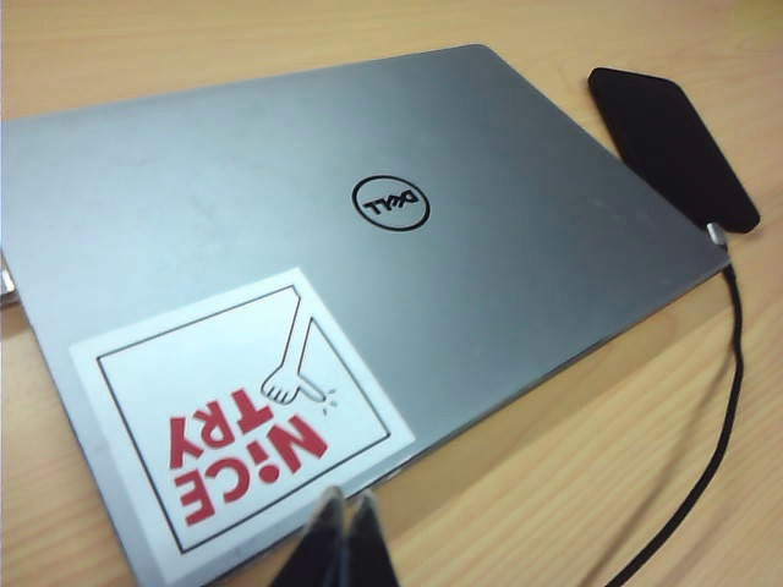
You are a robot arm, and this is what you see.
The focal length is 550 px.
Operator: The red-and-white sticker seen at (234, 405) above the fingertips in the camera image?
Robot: Yes
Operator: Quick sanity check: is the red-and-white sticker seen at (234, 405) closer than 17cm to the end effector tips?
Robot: Yes
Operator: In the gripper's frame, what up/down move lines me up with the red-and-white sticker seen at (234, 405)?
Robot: 5.0cm down
